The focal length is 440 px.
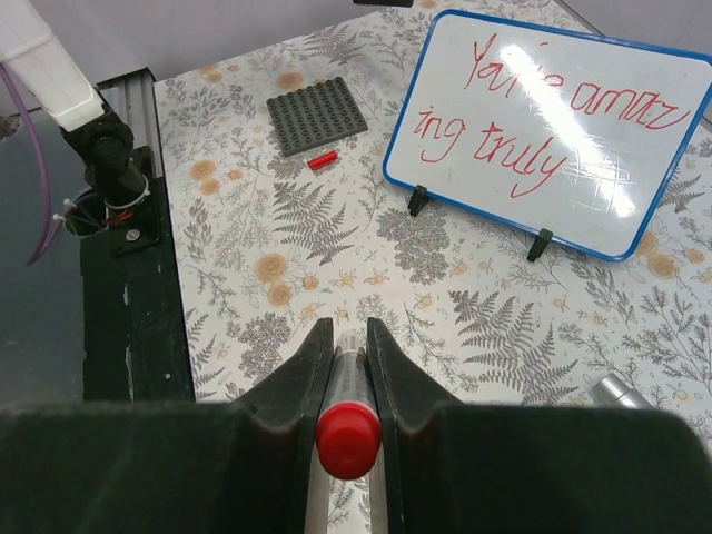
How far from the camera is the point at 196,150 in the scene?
2.175 feet

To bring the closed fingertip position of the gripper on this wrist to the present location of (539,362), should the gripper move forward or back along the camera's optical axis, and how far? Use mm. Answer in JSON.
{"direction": "forward", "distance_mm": 287}

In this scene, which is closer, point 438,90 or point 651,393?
point 651,393

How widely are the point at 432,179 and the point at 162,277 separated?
358 mm

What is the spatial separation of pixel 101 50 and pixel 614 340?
0.879 metres

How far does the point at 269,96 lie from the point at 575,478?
75.8 centimetres

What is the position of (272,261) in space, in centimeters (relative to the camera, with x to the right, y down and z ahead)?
(-10.4, -1.2, 54.0)

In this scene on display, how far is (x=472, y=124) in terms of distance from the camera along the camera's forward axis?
0.506m

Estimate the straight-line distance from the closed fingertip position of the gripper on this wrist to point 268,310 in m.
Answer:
0.371

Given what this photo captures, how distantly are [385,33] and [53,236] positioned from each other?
619 mm

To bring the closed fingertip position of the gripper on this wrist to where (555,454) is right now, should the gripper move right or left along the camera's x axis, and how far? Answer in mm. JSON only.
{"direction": "right", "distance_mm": 16}

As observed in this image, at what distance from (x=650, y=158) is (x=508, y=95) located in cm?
15.9

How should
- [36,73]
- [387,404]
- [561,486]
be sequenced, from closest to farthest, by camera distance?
[561,486], [387,404], [36,73]

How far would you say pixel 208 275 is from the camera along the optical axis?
542 millimetres

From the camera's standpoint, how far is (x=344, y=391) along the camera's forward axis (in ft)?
0.277

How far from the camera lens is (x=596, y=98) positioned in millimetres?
451

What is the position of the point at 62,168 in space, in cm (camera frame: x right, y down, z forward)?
(-46.4, -16.3, 68.4)

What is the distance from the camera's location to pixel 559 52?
0.462 metres

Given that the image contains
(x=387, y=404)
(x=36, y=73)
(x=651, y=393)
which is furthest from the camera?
(x=36, y=73)

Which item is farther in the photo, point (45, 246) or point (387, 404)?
point (45, 246)

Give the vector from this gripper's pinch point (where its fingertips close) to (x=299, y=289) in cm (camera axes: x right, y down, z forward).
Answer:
(-6.5, 0.2, 36.5)

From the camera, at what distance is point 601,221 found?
1.498 ft

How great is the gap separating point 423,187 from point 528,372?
0.239 metres

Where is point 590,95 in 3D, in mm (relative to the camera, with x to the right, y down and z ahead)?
(245, -185, 453)

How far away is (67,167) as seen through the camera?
2.245 feet

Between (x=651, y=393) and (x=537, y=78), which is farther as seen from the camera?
(x=537, y=78)

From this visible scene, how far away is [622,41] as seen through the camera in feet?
1.439
